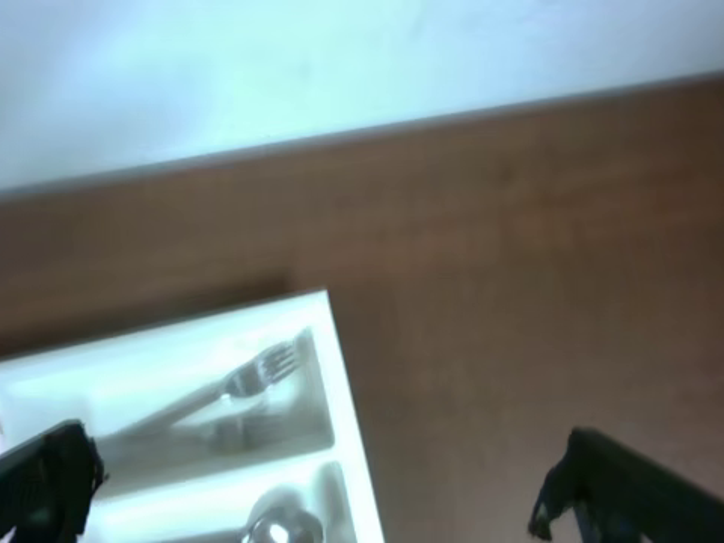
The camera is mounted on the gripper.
the point at (196, 362) distance from viewpoint ... 0.389 meters.
the point at (406, 285) depth estimate ... 0.440 meters.
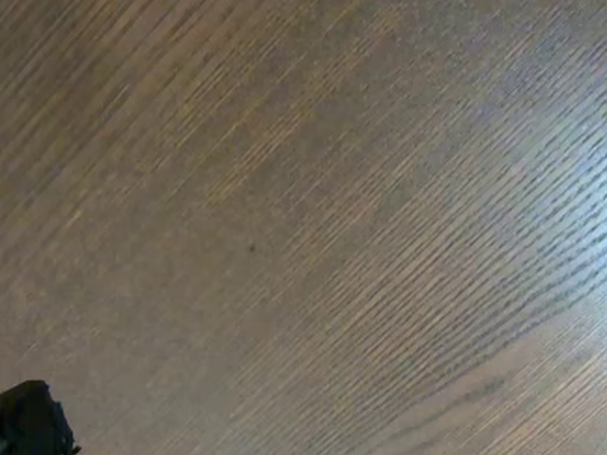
the point at (353, 293) distance from viewpoint ... 0.233 meters.
the point at (423, 448) depth estimate ... 0.255 meters.
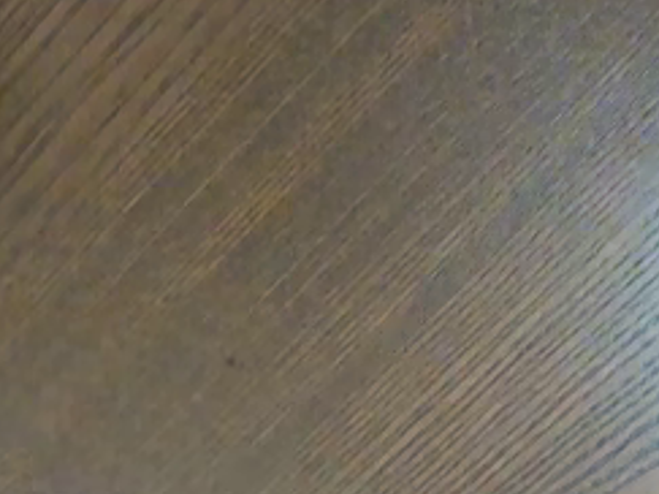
the point at (212, 305) distance from viewpoint ... 0.222 meters.
the point at (218, 153) depth estimate ... 0.214 meters.
